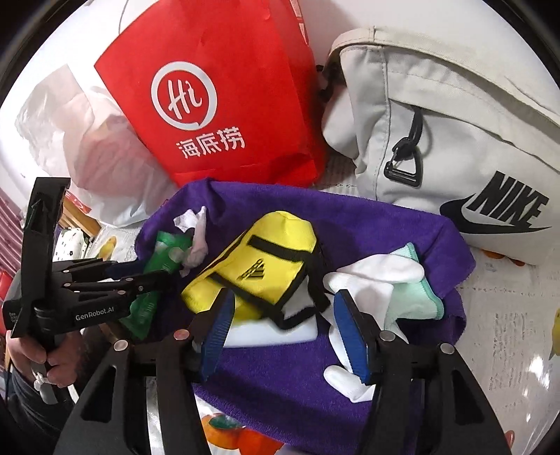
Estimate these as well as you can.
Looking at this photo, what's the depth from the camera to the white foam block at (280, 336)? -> 150 mm
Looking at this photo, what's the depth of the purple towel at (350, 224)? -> 201 mm
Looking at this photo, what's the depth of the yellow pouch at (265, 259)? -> 168 mm
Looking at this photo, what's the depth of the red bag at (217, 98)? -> 166 mm
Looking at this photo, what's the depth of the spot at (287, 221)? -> 193 mm
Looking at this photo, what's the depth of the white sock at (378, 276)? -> 138 mm
